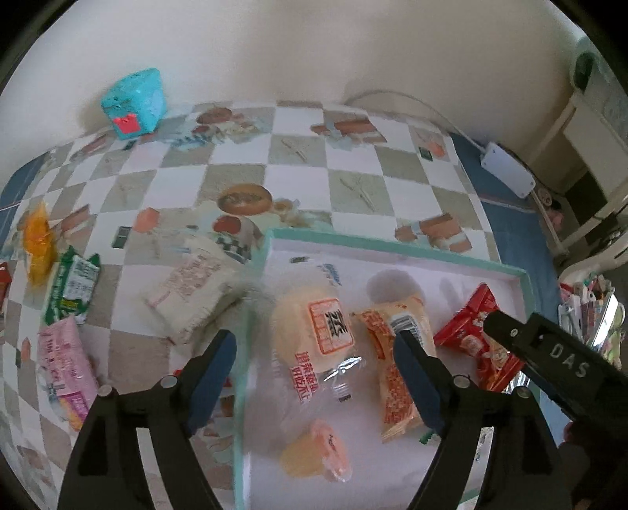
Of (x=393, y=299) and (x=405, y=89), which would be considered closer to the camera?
(x=393, y=299)

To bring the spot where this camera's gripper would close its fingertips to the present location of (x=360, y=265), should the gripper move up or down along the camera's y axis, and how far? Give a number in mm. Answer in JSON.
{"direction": "up", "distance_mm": 38}

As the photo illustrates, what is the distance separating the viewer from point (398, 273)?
205 millimetres

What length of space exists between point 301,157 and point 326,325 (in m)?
0.197

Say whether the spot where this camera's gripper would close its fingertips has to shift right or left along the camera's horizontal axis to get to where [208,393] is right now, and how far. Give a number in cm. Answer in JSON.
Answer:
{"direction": "left", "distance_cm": 3.8}

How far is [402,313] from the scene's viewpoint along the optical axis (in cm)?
15.0

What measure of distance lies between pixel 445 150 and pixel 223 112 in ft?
1.108

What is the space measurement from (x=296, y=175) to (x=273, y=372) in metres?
0.188

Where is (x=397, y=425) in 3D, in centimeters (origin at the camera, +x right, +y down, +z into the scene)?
(5.6, 10.4, 12.9)

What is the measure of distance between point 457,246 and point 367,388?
0.178 metres

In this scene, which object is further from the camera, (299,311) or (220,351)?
(299,311)

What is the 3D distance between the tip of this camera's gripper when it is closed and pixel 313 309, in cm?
1.3

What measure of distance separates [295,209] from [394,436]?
0.206 m

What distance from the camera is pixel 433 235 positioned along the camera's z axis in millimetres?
231

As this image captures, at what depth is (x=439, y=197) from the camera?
10.09 inches

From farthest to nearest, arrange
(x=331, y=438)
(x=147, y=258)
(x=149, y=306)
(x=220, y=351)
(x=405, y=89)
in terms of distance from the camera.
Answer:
(x=405, y=89)
(x=147, y=258)
(x=149, y=306)
(x=331, y=438)
(x=220, y=351)

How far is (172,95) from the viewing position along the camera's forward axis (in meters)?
0.257

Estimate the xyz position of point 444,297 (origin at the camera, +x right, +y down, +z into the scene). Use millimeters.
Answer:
(125, 26, 203)

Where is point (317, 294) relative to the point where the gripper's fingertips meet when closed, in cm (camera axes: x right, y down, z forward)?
(0.3, -2.0, 0.8)

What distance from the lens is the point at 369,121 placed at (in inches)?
11.64

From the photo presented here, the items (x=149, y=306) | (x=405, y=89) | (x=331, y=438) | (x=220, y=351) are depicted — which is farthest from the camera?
(x=405, y=89)

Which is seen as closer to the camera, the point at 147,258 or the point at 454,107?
the point at 147,258

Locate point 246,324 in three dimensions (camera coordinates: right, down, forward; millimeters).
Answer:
(-44, 36, 153)

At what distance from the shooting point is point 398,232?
0.224 meters

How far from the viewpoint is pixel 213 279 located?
0.542ft

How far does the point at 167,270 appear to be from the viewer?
0.590ft
